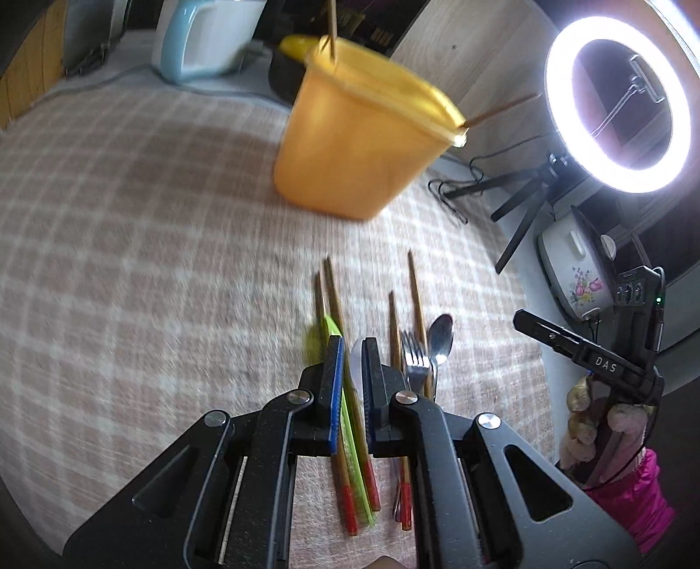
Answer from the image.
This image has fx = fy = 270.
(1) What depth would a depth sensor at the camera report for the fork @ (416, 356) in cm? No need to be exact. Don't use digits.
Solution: Twenty-three centimetres.
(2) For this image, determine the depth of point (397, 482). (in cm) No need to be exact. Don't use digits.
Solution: Seventeen centimetres.
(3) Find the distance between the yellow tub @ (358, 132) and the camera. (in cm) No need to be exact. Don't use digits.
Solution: Seventeen centimetres.
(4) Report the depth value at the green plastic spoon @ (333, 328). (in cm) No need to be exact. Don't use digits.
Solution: Twenty centimetres.
